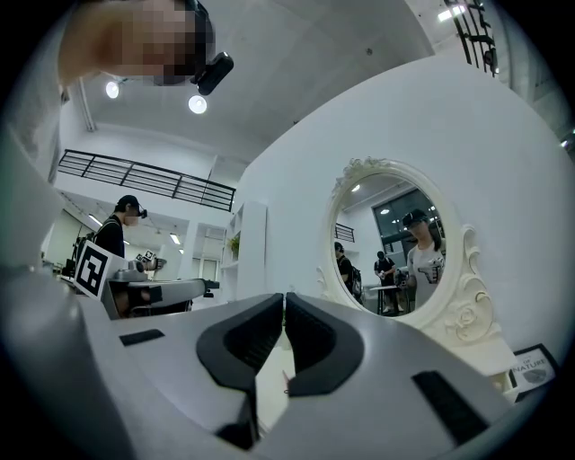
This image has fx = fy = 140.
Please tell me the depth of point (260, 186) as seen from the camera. Its depth is about 177.8 cm.
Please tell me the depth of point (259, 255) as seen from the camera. Its depth is about 118.2 cm.
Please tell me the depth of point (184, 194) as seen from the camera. Its depth is about 280.6 cm.
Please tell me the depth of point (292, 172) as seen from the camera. Its depth is about 110.8 cm.
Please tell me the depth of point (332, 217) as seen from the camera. Its depth is about 65.3 cm.
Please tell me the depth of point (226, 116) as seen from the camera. Its depth is about 310.2 cm.
